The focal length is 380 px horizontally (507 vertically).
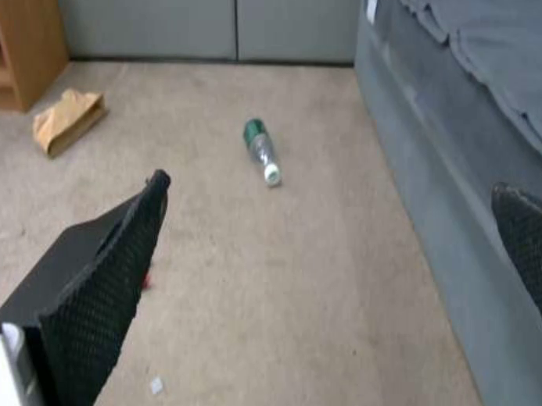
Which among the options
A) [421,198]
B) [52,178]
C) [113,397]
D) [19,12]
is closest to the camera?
[113,397]

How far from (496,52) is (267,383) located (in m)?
0.444

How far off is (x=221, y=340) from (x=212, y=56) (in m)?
0.897

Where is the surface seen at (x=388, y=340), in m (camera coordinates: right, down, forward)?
(0.175, 0.154, 0.557)

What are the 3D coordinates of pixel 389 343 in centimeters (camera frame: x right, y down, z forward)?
(17.5, 15.6, 55.3)

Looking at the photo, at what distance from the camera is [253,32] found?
1.257 m

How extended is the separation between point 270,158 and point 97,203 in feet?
1.157

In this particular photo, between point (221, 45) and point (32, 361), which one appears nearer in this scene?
point (32, 361)

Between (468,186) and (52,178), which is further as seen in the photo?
(52,178)

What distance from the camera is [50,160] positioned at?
2.914 feet

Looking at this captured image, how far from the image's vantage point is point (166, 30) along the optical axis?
1.252m

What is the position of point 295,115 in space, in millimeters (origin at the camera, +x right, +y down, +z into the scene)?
(69, -181, 1052)

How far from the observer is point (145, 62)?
50.49 inches

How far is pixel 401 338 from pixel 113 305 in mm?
539

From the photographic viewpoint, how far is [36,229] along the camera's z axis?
0.735 m

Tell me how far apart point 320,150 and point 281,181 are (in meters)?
0.148

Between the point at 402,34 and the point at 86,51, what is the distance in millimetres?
1034

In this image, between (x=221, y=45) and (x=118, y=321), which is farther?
(x=221, y=45)

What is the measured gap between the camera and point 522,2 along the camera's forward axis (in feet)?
2.166

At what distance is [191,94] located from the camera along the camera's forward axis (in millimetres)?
1133

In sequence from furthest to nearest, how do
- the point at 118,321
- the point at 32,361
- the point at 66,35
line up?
the point at 66,35 → the point at 118,321 → the point at 32,361

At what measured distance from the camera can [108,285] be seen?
90 millimetres

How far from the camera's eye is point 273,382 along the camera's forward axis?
0.517 m
